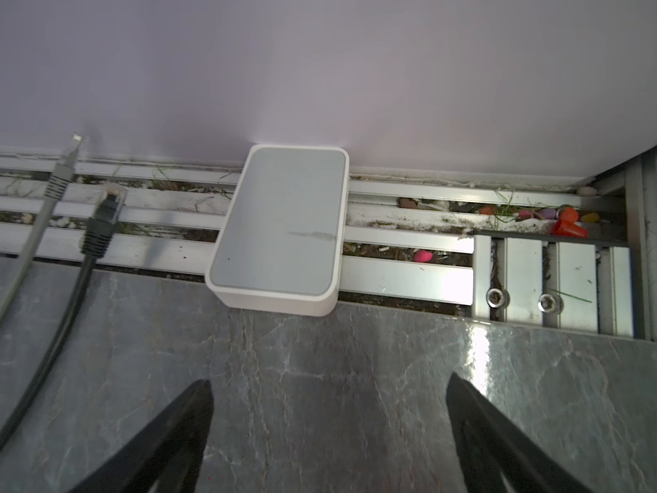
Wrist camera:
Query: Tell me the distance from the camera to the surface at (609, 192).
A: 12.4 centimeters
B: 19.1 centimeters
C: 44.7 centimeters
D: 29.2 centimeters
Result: B
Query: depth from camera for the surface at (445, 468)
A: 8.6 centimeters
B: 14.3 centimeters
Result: B
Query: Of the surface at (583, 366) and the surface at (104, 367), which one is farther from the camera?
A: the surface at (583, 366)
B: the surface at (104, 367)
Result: B
